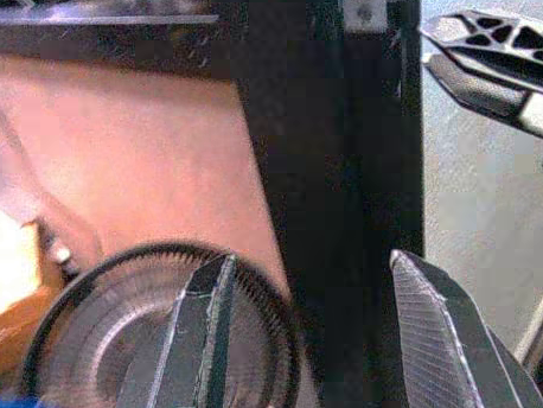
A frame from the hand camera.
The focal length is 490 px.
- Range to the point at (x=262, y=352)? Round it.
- 54 cm
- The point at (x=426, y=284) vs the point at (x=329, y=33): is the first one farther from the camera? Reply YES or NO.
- NO
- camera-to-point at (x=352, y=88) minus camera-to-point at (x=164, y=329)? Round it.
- 20 cm
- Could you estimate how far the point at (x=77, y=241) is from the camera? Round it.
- 96 cm
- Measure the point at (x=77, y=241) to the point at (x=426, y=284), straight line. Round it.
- 97 cm
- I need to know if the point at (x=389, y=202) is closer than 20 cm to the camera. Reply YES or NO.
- NO
